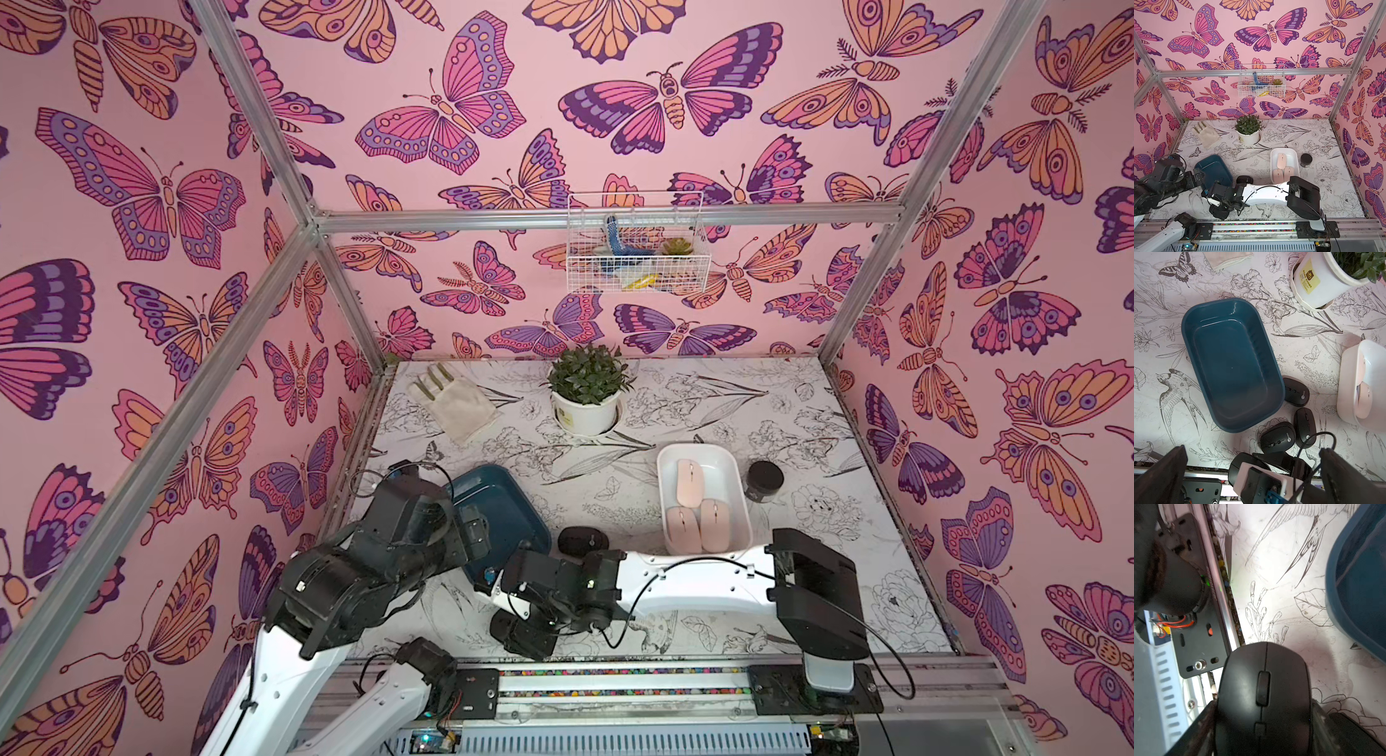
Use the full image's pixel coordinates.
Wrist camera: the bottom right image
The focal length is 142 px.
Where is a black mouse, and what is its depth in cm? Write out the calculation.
Pixel: (1262, 678)
Opposite edges: (1218, 699), (1311, 699)
Size in pixels = 1311 - 1218 = 93 px
Real size ≈ 5.2 cm
Distance from the camera = focal length · real size / size in pixels = 142 · 5.2 / 93 = 7.9 cm
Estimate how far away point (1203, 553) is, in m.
0.183
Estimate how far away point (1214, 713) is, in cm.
8.5
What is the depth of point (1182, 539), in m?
0.188
